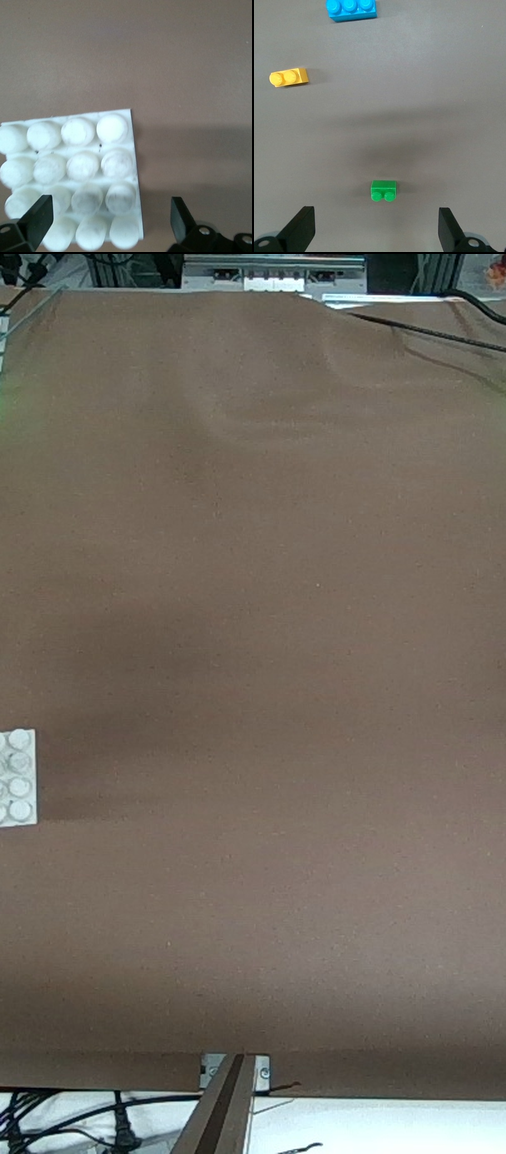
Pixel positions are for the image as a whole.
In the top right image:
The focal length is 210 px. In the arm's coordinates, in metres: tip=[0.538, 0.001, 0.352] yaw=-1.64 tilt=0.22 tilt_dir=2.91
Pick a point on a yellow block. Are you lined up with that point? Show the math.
Yellow block: pixel (288, 77)
Going straight down, the gripper lands at: (391, 113)
Offset right in the picture: about -0.219 m
Offset up in the picture: about 0.089 m
Picture right, in the arm's axes = (cos(yaw), sin(yaw)) = (cos(-1.64), sin(-1.64)) = (-0.069, -0.998)
Picture up, in the arm's axes = (-sin(yaw), cos(yaw)) = (0.998, -0.069)
Move = offset right * picture right + offset up * picture up = -0.219 * (-0.069, -0.998) + 0.089 * (0.998, -0.069) = (0.104, 0.212) m
Goal = tip + move = (0.538, 0.001) + (0.104, 0.212) = (0.642, 0.213) m
Length of the move = sqrt(0.104^2 + 0.212^2) = 0.236 m
Lined up (within 0.02 m)? 0.236 >= 0.02, so no
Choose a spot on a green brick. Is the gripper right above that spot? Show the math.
Green brick: pixel (383, 191)
Going straight down, the gripper lands at: (391, 113)
Offset right in the picture: about -0.022 m
Offset up in the picture: about -0.186 m
Picture right, in the arm's axes = (cos(yaw), sin(yaw)) = (cos(-1.64), sin(-1.64)) = (-0.069, -0.998)
Picture up, in the arm's axes = (-sin(yaw), cos(yaw)) = (0.998, -0.069)
Move = offset right * picture right + offset up * picture up = -0.022 * (-0.069, -0.998) + (-0.186) * (0.998, -0.069) = (-0.184, 0.035) m
Goal = tip + move = (0.538, 0.001) + (-0.184, 0.035) = (0.354, 0.036) m
Length of the move = sqrt((-0.184)^2 + 0.035^2) = 0.187 m
Lined up (within 0.02 m)? 0.187 >= 0.02, so no
